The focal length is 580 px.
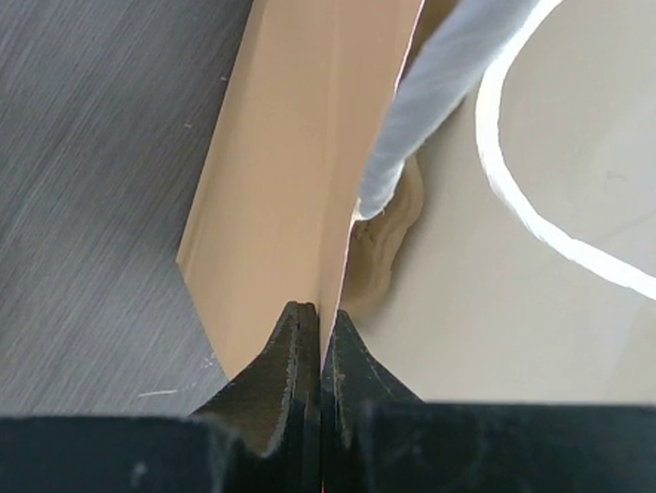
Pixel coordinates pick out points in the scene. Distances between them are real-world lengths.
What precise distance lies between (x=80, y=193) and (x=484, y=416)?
13.27 inches

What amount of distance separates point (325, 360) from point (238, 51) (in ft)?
0.911

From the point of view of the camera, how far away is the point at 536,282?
214 millimetres

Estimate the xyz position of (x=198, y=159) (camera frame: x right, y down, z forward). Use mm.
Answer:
(-78, -52, 349)

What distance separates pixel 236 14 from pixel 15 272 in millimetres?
196

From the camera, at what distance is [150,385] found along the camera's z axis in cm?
37.0

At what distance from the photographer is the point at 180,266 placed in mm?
352

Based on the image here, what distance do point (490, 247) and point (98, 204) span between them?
0.746 ft

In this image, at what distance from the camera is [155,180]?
1.130 ft

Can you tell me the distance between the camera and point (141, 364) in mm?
366

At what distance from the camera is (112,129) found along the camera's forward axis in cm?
33.2

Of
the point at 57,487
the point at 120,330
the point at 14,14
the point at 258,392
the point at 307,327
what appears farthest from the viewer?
the point at 120,330

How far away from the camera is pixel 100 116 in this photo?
32.8cm

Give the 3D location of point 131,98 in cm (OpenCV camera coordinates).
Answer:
(-11.2, -8.4, 33.1)

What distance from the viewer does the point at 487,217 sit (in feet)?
0.745

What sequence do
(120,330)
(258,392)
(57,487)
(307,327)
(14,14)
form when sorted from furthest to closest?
(120,330) > (14,14) > (307,327) > (258,392) > (57,487)

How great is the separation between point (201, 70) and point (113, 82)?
0.049 m

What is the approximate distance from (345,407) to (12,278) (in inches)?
12.24

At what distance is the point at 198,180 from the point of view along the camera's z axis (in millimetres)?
352

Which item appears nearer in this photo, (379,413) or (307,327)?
(379,413)

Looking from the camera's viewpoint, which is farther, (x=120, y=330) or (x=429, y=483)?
(x=120, y=330)

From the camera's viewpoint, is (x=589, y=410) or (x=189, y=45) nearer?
(x=589, y=410)

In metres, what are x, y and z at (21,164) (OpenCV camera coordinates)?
(-0.170, -0.046, 0.321)
